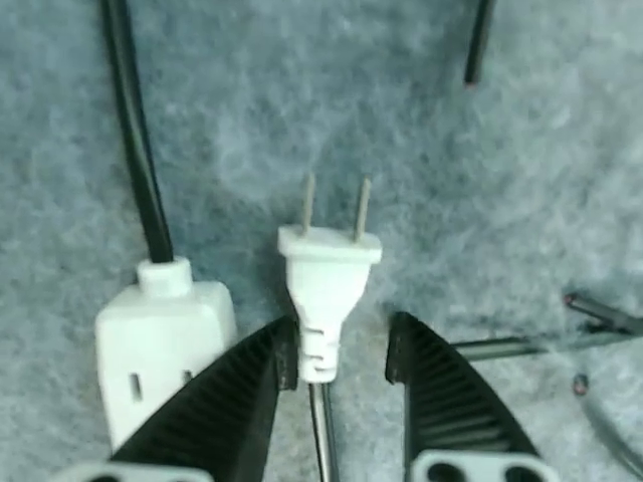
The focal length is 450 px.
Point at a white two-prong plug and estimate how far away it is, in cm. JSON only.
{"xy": [329, 261], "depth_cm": 9.8}
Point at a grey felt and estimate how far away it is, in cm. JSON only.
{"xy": [507, 195], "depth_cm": 11.1}
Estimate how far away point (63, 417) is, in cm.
12.4
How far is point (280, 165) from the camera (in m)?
0.10
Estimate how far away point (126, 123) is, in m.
0.10
